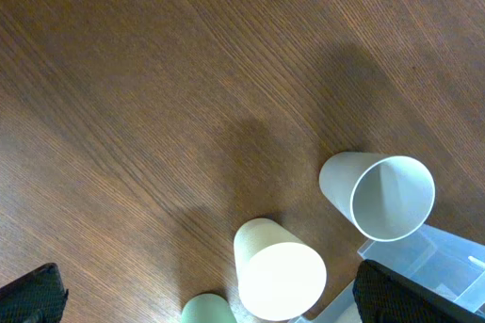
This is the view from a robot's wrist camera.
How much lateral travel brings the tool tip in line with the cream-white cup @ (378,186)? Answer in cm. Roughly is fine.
Lining my fingers up with the cream-white cup @ (378,186) takes a sideways move of 17 centimetres right.
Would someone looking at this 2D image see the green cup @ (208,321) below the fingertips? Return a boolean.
True.
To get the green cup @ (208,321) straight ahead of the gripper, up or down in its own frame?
In the end effector's frame, the vertical direction toward the green cup @ (208,321) is down.
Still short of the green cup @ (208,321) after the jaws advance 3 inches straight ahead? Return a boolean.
True
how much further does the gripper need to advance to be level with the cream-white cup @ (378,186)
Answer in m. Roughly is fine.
The axial distance from the jaws to the cream-white cup @ (378,186) is 0.21 metres.
